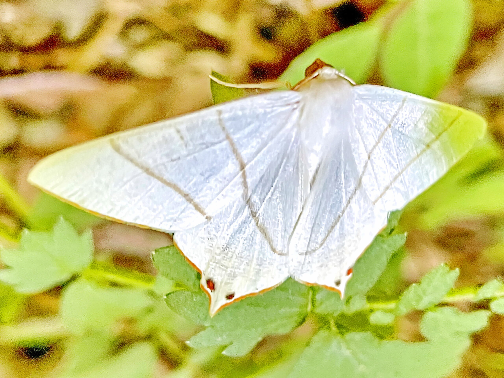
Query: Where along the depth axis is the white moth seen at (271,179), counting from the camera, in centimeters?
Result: Estimated at 7.6 centimeters.
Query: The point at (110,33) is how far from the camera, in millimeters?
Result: Depth: 100 millimeters.
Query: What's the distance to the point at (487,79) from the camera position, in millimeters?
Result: It's 100 millimeters away.
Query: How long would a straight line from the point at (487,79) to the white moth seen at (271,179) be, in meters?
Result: About 0.043 meters, straight-line.
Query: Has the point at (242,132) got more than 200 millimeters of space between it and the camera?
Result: No.
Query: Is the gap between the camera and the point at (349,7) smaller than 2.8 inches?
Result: No.
